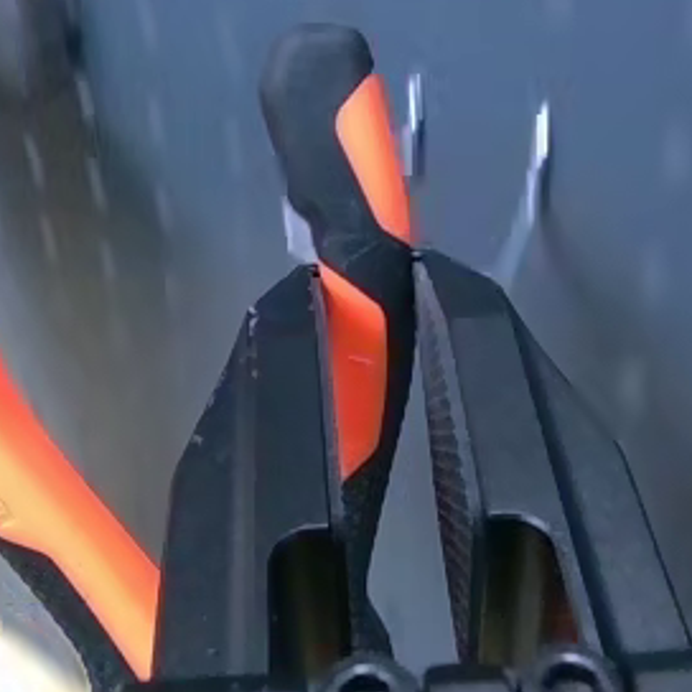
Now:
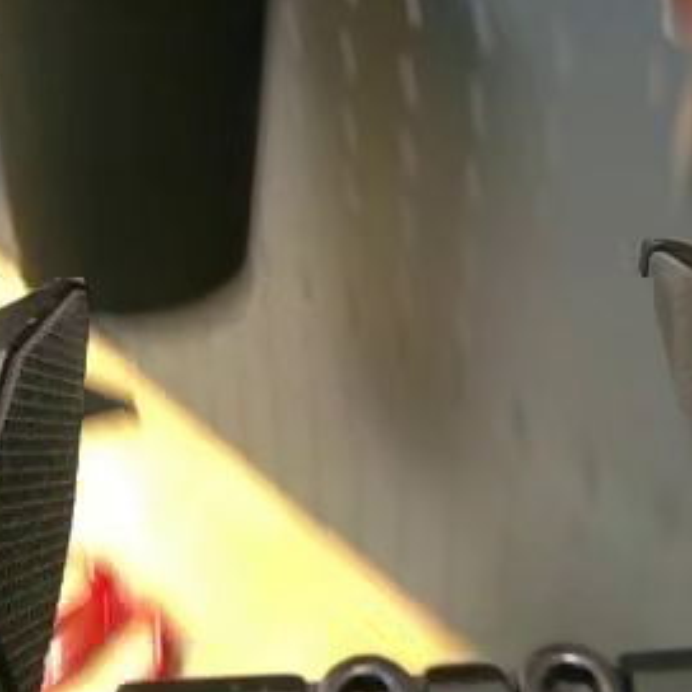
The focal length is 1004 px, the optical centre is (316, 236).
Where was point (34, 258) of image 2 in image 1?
out of view
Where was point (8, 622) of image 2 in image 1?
on the gripper
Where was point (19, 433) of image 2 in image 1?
on the gripper
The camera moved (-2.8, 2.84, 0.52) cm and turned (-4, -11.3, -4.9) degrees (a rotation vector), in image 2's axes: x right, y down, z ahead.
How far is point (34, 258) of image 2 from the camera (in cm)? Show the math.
Same point in image 1: out of view, so can't triangulate
Depth by eye ≈ 25.2 cm
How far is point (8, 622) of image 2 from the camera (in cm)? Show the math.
Same point in image 1: it moves with the camera, so can't triangulate
Depth by eye ≈ 9.1 cm
